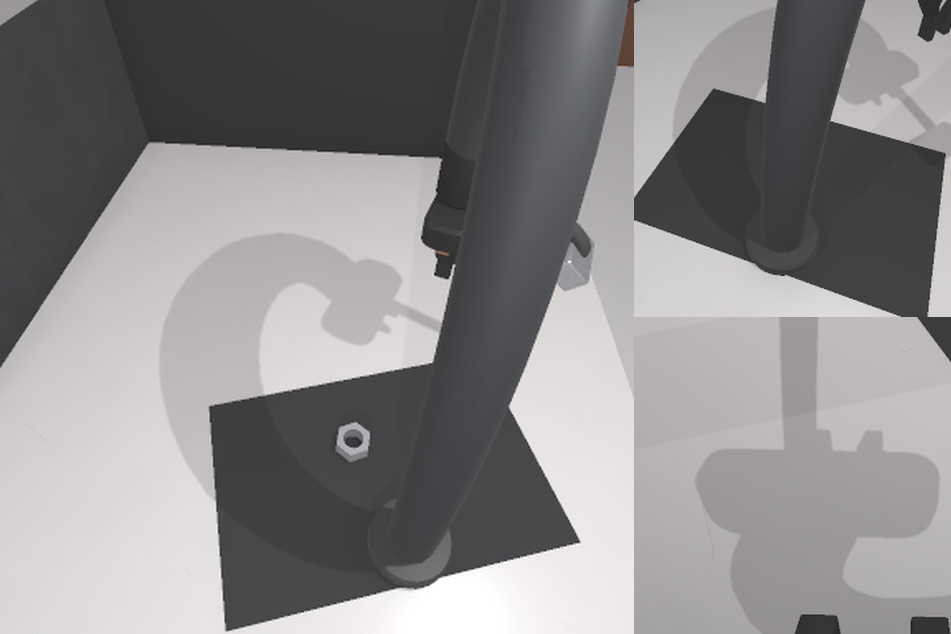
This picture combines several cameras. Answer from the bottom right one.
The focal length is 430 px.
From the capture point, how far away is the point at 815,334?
0.244 meters

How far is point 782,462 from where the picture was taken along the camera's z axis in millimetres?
312

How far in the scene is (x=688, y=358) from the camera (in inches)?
10.84

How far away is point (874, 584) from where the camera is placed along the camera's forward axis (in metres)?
0.383

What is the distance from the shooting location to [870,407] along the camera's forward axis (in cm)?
26.5

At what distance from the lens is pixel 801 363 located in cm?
25.8
